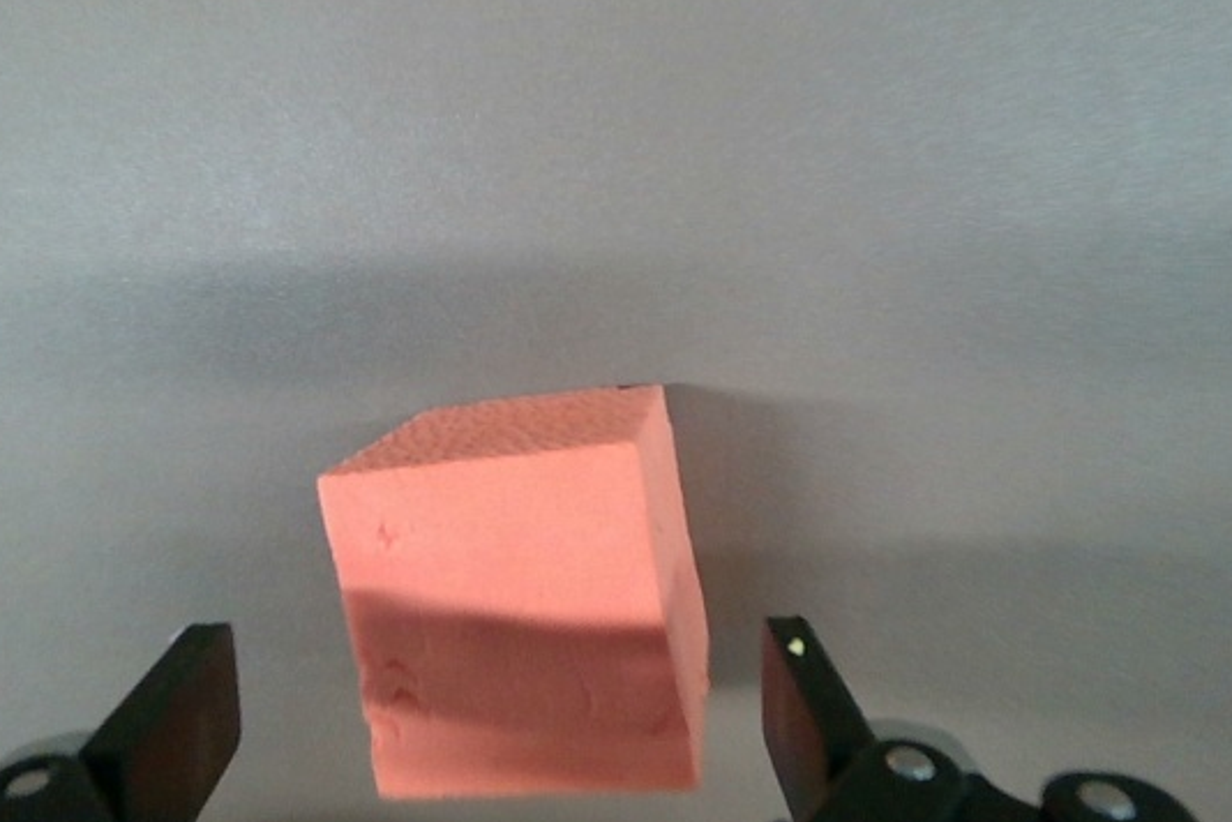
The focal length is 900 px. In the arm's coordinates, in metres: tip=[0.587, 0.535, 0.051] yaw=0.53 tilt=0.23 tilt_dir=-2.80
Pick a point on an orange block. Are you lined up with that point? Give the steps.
Orange block: at (522, 592)
Where the gripper would land: (502, 631)
Offset right in the image ≈ 0.007 m
Offset up in the image ≈ 0.011 m
Image right, in the arm's axes = (cos(yaw), sin(yaw)) = (cos(0.53), sin(0.53)) = (0.863, 0.506)
Image up, in the arm's axes = (-sin(yaw), cos(yaw)) = (-0.506, 0.863)
Move = offset right × image right + offset up × image up = 0.007 × (0.863, 0.506) + 0.011 × (-0.506, 0.863) = (0.000, 0.013) m
Goal = tip + move = (0.587, 0.535) + (0.000, 0.013) = (0.587, 0.548) m
Distance to move = √(0.000² + 0.013²) = 0.013 m
Lined up (within 0.02 m)? 0.013 < 0.02, so yes
